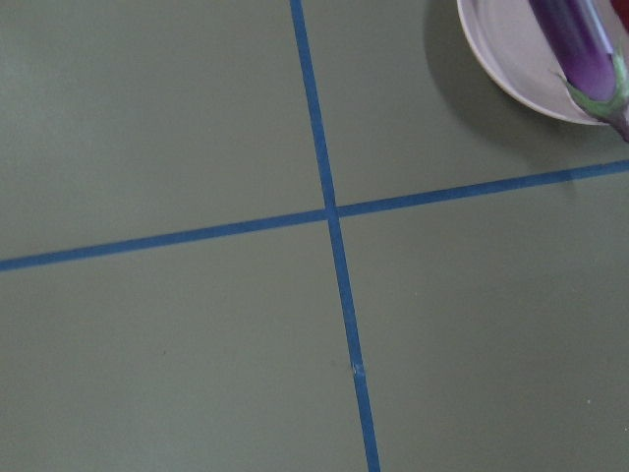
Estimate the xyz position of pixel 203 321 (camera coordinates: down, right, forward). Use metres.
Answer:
(0.070, -0.094, 0.386)

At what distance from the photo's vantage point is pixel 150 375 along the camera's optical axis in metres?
0.385

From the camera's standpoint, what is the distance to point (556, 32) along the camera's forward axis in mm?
354

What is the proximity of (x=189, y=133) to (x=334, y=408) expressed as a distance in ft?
0.867

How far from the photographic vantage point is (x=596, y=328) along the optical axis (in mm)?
382

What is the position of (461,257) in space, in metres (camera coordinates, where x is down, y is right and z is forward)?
(0.016, 0.124, 0.386)

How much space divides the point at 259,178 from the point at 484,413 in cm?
27.3

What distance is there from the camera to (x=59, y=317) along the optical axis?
0.388 m

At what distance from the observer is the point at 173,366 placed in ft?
1.264

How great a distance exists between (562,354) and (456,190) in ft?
0.536

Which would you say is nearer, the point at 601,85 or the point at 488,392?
the point at 601,85

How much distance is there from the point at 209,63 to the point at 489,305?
0.316 m

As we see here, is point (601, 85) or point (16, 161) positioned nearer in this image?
point (601, 85)

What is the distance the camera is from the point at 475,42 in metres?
0.367

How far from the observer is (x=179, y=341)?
1.266 feet

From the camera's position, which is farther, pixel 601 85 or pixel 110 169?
pixel 110 169

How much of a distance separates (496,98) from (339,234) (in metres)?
0.178

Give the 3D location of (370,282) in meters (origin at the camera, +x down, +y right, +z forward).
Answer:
(0.037, 0.046, 0.386)

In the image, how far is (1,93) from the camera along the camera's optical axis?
0.398m

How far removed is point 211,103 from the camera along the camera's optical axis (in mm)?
395

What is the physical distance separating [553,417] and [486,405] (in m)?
0.057
